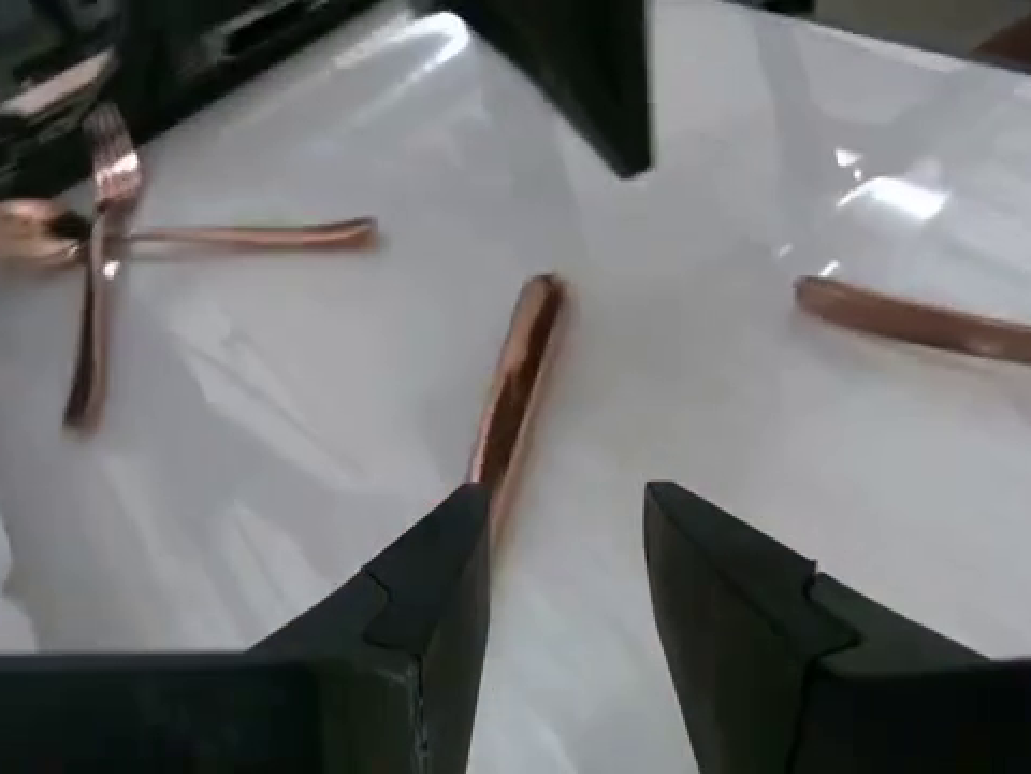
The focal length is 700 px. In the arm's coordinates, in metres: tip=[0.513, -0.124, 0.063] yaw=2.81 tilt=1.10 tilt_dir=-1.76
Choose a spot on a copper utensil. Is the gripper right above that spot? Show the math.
Copper utensil: at (525, 355)
Going straight down, the gripper lands at: (633, 658)
Offset right in the image ≈ -0.021 m
Offset up in the image ≈ 0.091 m
Image right, in the arm's axes = (cos(yaw), sin(yaw)) = (cos(2.81), sin(2.81)) = (-0.946, 0.326)
Image up, in the arm's axes = (-sin(yaw), cos(yaw)) = (-0.326, -0.946)
Move = offset right × image right + offset up × image up = -0.021 × (-0.946, 0.326) + 0.091 × (-0.326, -0.946) = (-0.010, -0.093) m
New position = tip + move = (0.513, -0.124) + (-0.010, -0.093) = (0.503, -0.217) m
Length of the move = √((-0.010)² + (-0.093)²) = 0.094 m
Lined up (within 0.02 m)? 0.094 ≥ 0.02, so no
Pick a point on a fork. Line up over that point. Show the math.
Fork: at (114, 153)
Going straight down, the gripper lands at: (633, 658)
Offset right in the image ≈ -0.233 m
Offset up in the image ≈ 0.270 m
Image right, in the arm's axes = (cos(yaw), sin(yaw)) = (cos(2.81), sin(2.81)) = (-0.946, 0.326)
Image up, in the arm's axes = (-sin(yaw), cos(yaw)) = (-0.326, -0.946)
Move = offset right × image right + offset up × image up = -0.233 × (-0.946, 0.326) + 0.270 × (-0.326, -0.946) = (0.132, -0.331) m
New position = tip + move = (0.513, -0.124) + (0.132, -0.331) = (0.645, -0.455) m
Length of the move = √(0.132² + (-0.331)²) = 0.356 m
Already lined up (within 0.02 m)? 0.356 ≥ 0.02, so no
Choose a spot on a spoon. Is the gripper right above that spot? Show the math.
Spoon: at (24, 233)
Going straight down, the gripper lands at: (633, 658)
Offset right in the image ≈ -0.249 m
Offset up in the image ≈ 0.203 m
Image right, in the arm's axes = (cos(yaw), sin(yaw)) = (cos(2.81), sin(2.81)) = (-0.946, 0.326)
Image up, in the arm's axes = (-sin(yaw), cos(yaw)) = (-0.326, -0.946)
Move = offset right × image right + offset up × image up = -0.249 × (-0.946, 0.326) + 0.203 × (-0.326, -0.946) = (0.169, -0.273) m
New position = tip + move = (0.513, -0.124) + (0.169, -0.273) = (0.682, -0.397) m
Length of the move = √(0.169² + (-0.273)²) = 0.321 m
Lined up (within 0.02 m)? 0.321 ≥ 0.02, so no
